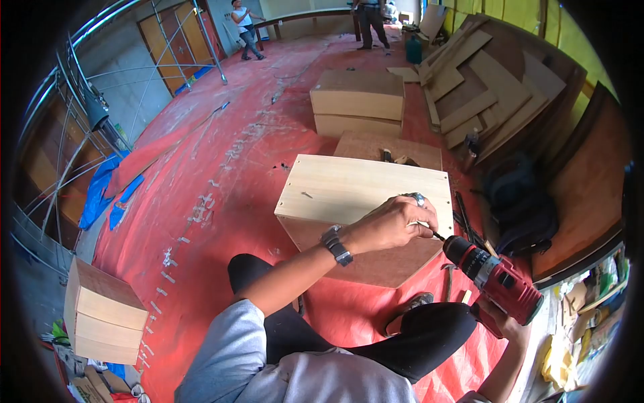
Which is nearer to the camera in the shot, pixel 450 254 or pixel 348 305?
pixel 450 254

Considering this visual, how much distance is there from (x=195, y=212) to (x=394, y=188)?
1386mm

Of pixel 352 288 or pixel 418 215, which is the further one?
pixel 352 288

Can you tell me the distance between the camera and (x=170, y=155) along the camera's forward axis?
1752 mm

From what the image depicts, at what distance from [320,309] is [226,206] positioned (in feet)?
2.888

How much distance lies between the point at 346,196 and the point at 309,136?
1197mm

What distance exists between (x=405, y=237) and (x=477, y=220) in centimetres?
102.8

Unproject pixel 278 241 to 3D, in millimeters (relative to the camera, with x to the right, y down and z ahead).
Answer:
(-251, 159, 1079)

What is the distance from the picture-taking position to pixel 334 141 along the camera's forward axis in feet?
4.597

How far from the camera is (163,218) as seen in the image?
1320 mm

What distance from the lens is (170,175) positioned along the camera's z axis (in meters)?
1.554

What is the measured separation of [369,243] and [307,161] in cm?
30.6

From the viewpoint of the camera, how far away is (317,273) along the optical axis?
0.318 m

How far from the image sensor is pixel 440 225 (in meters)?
0.393

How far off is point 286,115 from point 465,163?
1.540m

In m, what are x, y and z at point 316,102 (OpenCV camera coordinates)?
(-0.063, -0.753, 1.277)

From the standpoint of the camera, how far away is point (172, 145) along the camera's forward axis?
1.795m

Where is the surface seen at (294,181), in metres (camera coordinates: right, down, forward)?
(-0.076, -0.076, 0.502)

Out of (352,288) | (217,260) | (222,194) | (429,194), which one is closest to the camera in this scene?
(429,194)

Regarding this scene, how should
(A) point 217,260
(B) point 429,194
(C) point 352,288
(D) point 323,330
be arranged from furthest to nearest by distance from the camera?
(A) point 217,260, (C) point 352,288, (D) point 323,330, (B) point 429,194

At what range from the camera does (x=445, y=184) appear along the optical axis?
446 mm

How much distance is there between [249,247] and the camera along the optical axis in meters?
1.064
